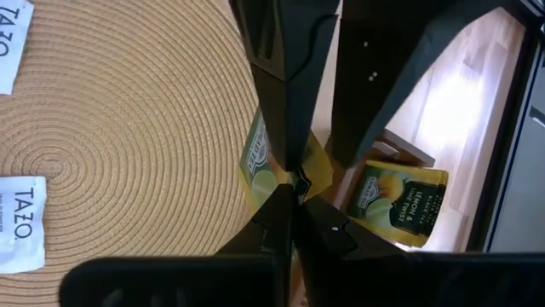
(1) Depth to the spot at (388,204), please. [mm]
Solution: The spot at (388,204) lies at roughly 244 mm from the camera.
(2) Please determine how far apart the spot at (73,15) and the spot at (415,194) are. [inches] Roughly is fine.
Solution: The 3D distance between the spot at (73,15) and the spot at (415,194) comes to 12 in.
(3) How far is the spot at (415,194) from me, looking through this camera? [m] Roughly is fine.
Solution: From where the picture was taken, the spot at (415,194) is about 0.23 m away.
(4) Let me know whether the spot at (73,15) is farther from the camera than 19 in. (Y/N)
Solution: N
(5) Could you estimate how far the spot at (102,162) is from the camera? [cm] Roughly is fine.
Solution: The depth of the spot at (102,162) is 21 cm.
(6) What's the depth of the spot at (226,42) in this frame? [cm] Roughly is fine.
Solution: Relative to the camera, the spot at (226,42) sits at a depth of 24 cm.
